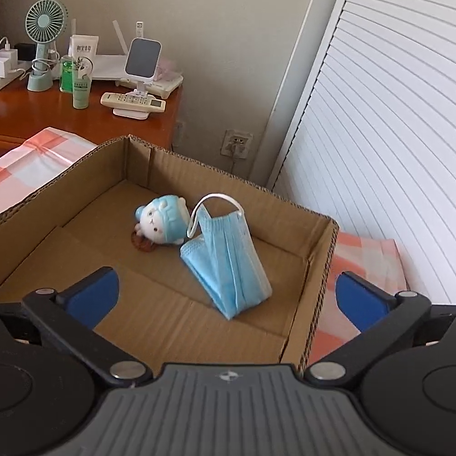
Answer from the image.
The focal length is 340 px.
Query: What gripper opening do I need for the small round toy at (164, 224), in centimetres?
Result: 5.3 centimetres.
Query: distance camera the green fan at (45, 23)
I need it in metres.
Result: 0.598 metres.
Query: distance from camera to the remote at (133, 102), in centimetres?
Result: 65.8 centimetres.
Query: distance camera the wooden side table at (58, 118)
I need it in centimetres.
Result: 60.0 centimetres.
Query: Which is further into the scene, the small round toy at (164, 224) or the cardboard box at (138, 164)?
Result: The cardboard box.
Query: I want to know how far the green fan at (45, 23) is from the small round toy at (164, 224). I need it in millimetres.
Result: 602 millimetres.
